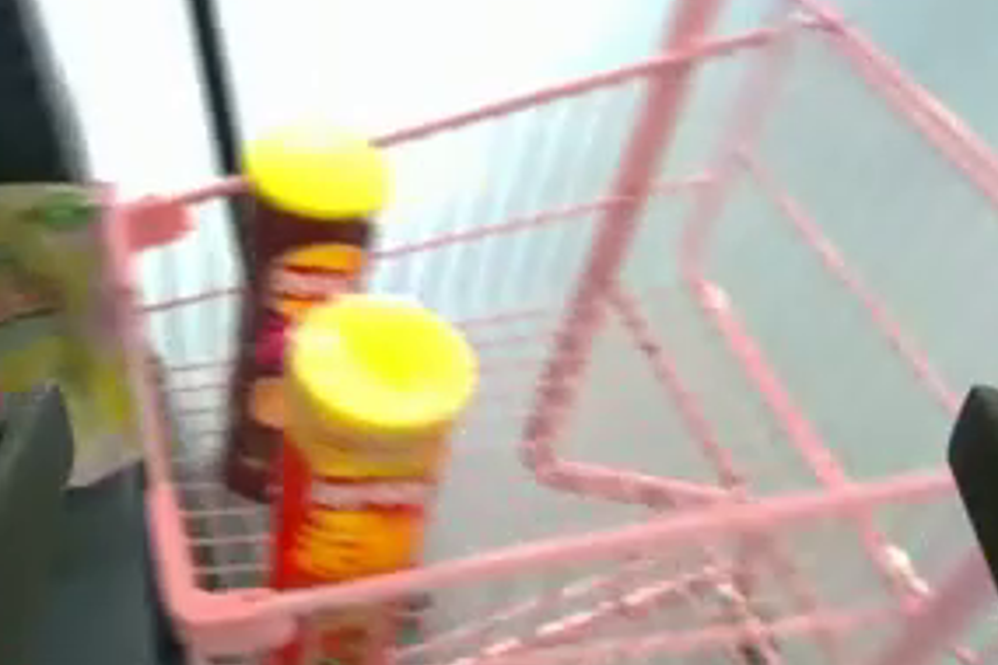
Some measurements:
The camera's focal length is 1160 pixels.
<question>Which is at a greater distance from the camera, the yellow lid @ column 309, row 166 or the can @ column 379, row 355? Reply in plain English.</question>
<answer>The yellow lid is more distant.</answer>
<question>How wide should I open the fingers to get around the yellow lid @ column 309, row 166? No need to be exact. Reply in plain English.</question>
<answer>Close to 7 centimetres.</answer>
<question>How far is the yellow lid @ column 309, row 166 to the can @ column 379, row 355? No need to be exact. Reply in plain English.</question>
<answer>Approximately 14 centimetres.</answer>
